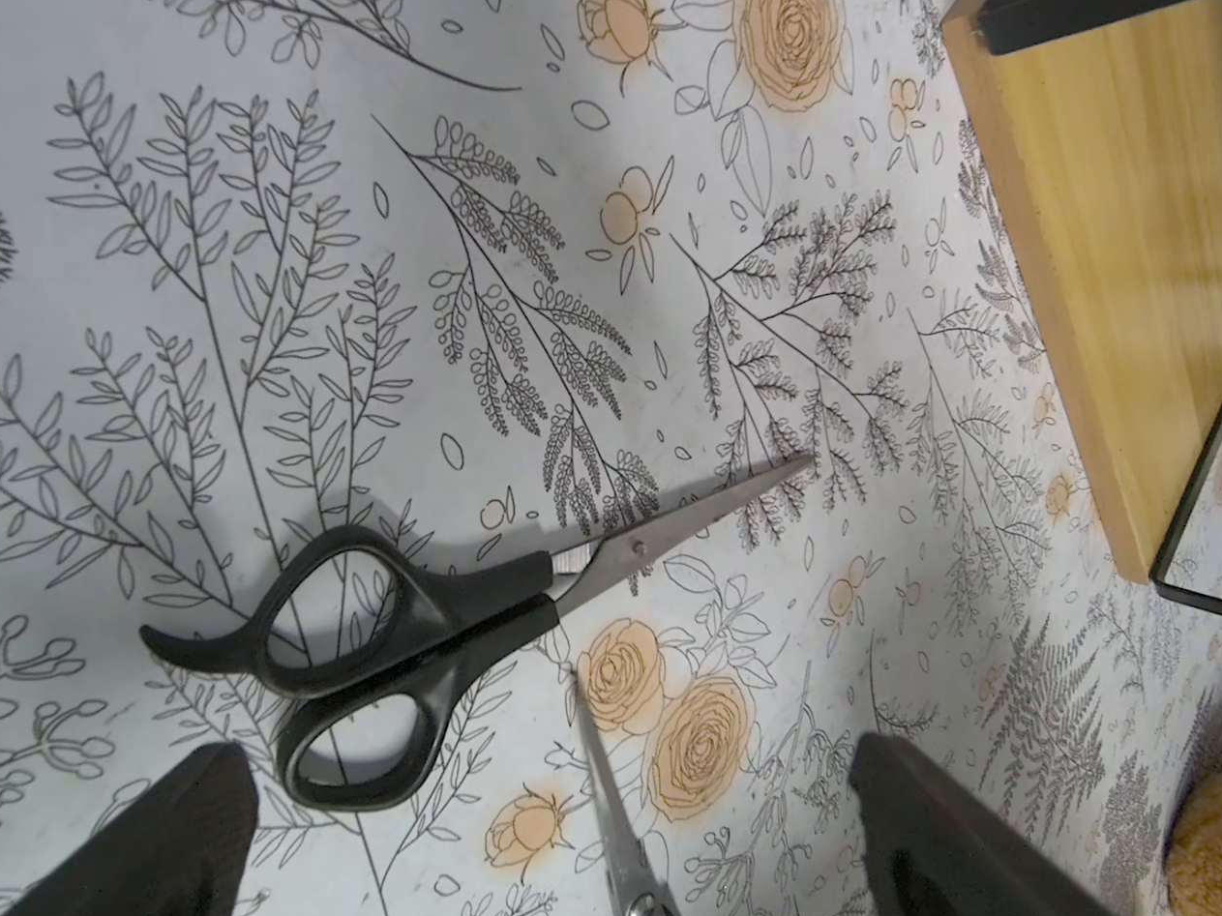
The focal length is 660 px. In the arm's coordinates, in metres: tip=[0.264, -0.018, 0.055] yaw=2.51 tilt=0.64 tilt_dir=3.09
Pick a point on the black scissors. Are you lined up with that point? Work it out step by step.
Black scissors: pixel (461, 621)
Where the gripper would land if it went straight down: (433, 649)
Gap right in the image ≈ 0.007 m
Gap up in the image ≈ 0.004 m
Image right, in the arm's axes = (cos(yaw), sin(yaw)) = (cos(2.51), sin(2.51)) = (-0.807, 0.590)
Image up, in the arm's axes = (-sin(yaw), cos(yaw)) = (-0.590, -0.807)
Move = gap right * image right + gap up * image up = 0.007 * (-0.807, 0.590) + 0.004 * (-0.590, -0.807) = (-0.008, 0.001) m
New position = tip + move = (0.264, -0.018) + (-0.008, 0.001) = (0.256, -0.017) m
Distance to move = sqrt((-0.008)^2 + 0.001^2) = 0.008 m
Lined up (within 0.02 m)? 0.008 < 0.02, so yes
